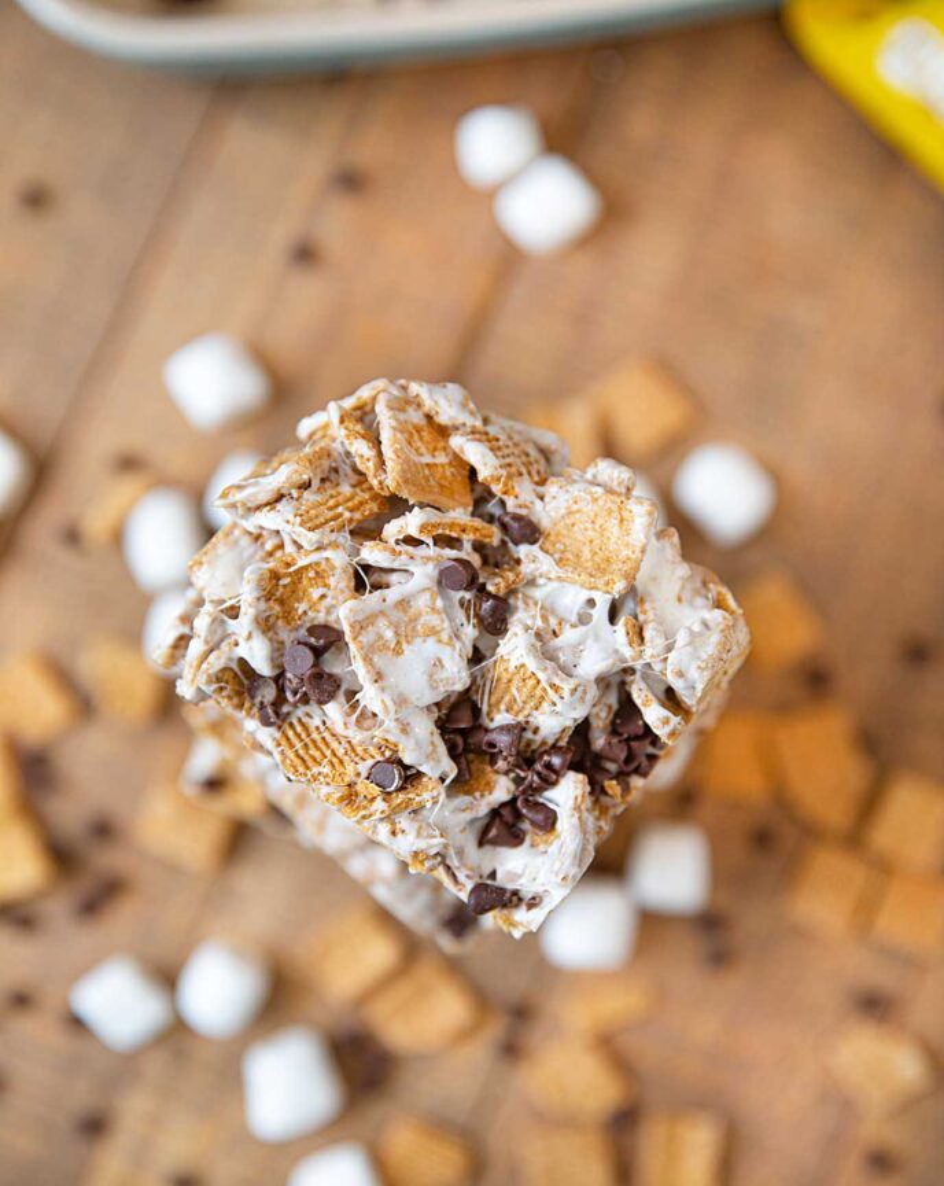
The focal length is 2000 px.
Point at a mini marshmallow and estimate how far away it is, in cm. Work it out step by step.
Pixel: (290, 1085)
Endpoints: (279, 1140), (303, 1026)
Apparent size = √((303 − 279)² + (1140 − 1026)²) = 116 px
Actual size ≈ 1.3 cm
Distance = focal length × actual size / apparent size = 2000 × 1.3 / 116 = 22.4 cm
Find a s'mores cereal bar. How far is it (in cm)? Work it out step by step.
Pixel: (449, 647)
Endpoints: (231, 486), (642, 783)
Apparent size = √((642 − 231)² + (783 − 486)²) = 507 px
Actual size ≈ 4.7 cm
Distance = focal length × actual size / apparent size = 2000 × 4.7 / 507 = 18.5 cm
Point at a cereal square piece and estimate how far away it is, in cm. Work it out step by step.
Pixel: (822, 768)
Endpoints: (806, 707), (841, 835)
Apparent size = √((841 − 806)² + (835 − 707)²) = 133 px
Actual size ≈ 1.5 cm
Distance = focal length × actual size / apparent size = 2000 × 1.5 / 133 = 22.6 cm
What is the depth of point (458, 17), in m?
0.224
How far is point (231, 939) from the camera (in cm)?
23.1
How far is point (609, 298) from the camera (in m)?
0.233
